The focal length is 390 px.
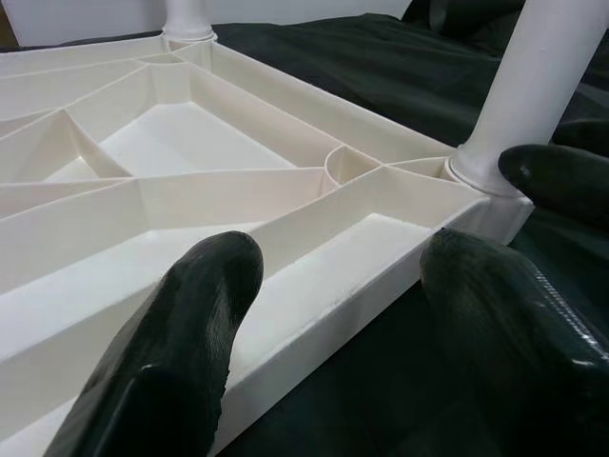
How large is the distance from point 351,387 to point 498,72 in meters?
0.17

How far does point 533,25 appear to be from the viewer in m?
0.18

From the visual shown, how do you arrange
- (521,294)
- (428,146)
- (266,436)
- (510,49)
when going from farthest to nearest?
1. (428,146)
2. (510,49)
3. (266,436)
4. (521,294)

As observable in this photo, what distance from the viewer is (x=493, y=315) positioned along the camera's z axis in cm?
6.8

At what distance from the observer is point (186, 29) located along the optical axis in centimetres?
40.1

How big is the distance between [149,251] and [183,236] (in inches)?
0.76

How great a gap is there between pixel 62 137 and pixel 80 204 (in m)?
0.10

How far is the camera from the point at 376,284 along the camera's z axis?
0.514 ft

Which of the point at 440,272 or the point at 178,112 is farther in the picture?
the point at 178,112

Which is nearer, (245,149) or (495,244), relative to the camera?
(495,244)

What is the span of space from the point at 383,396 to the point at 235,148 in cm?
20.6

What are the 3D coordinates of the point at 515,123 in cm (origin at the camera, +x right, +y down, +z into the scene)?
(10.6, -5.4, 20.1)

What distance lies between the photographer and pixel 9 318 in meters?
0.16

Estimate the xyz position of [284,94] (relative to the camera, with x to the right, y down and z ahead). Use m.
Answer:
(-0.023, -0.117, 0.342)

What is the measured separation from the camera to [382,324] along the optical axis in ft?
0.60

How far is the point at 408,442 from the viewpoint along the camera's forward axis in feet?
0.46

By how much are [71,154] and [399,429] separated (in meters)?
0.25

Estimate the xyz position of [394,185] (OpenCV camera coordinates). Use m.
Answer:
(0.050, -0.025, 0.230)

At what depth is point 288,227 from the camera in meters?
0.19

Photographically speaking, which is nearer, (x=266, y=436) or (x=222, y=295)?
(x=222, y=295)

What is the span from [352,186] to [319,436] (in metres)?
0.13

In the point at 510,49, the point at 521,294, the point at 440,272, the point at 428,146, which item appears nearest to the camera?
the point at 521,294

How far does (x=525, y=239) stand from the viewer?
25.2 cm
